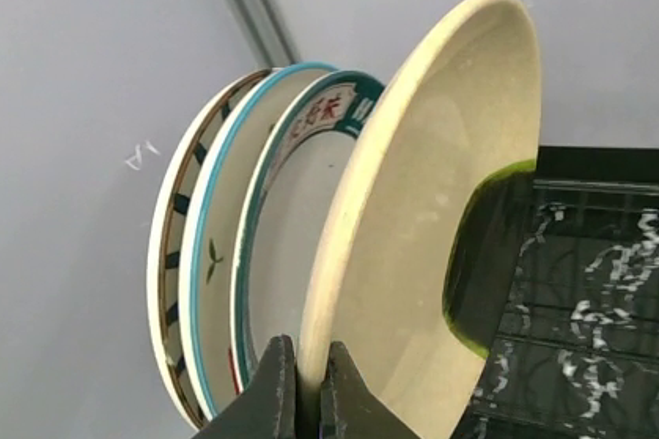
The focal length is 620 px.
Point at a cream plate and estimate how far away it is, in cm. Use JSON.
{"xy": [222, 181], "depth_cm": 23.9}
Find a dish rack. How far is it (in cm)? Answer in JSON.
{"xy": [639, 351], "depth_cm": 53.7}
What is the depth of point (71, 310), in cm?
42.7
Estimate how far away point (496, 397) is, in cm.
55.8
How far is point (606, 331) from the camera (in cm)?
55.5
